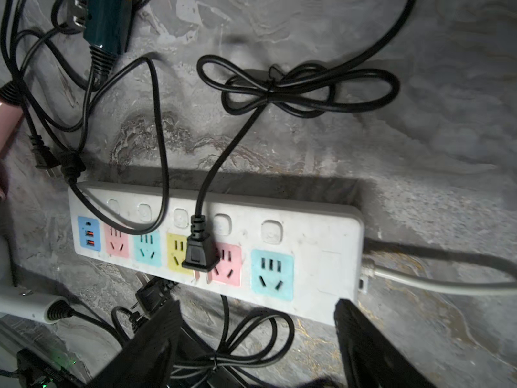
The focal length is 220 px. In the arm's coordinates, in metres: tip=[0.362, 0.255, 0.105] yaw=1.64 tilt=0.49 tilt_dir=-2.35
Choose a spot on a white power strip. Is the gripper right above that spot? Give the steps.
White power strip: pixel (290, 245)
Where the gripper would land: (297, 256)
Offset right in the picture ~ -0.006 m
Offset up in the picture ~ 0.006 m
Picture right, in the arm's axes = (cos(yaw), sin(yaw)) = (cos(1.64), sin(1.64)) = (-0.069, 0.998)
Picture up, in the arm's axes = (-sin(yaw), cos(yaw)) = (-0.998, -0.069)
Move = offset right * picture right + offset up * picture up = -0.006 * (-0.069, 0.998) + 0.006 * (-0.998, -0.069) = (-0.006, -0.006) m
New position = tip + move = (0.362, 0.255) + (-0.006, -0.006) = (0.356, 0.249) m
Length of the move = sqrt((-0.006)**2 + (-0.006)**2) = 0.008 m
Lined up (within 0.02 m)? 0.008 < 0.02, so yes
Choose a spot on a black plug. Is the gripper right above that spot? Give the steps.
Black plug: pixel (46, 160)
Where the gripper would land: (297, 256)
Offset right in the picture ~ -0.318 m
Offset up in the picture ~ 0.066 m
Picture right, in the arm's axes = (cos(yaw), sin(yaw)) = (cos(1.64), sin(1.64)) = (-0.069, 0.998)
Picture up, in the arm's axes = (-sin(yaw), cos(yaw)) = (-0.998, -0.069)
Move = offset right * picture right + offset up * picture up = -0.318 * (-0.069, 0.998) + 0.066 * (-0.998, -0.069) = (-0.044, -0.322) m
New position = tip + move = (0.362, 0.255) + (-0.044, -0.322) = (0.318, -0.067) m
Length of the move = sqrt((-0.044)**2 + (-0.322)**2) = 0.325 m
Lined up (within 0.02 m)? 0.325 >= 0.02, so no
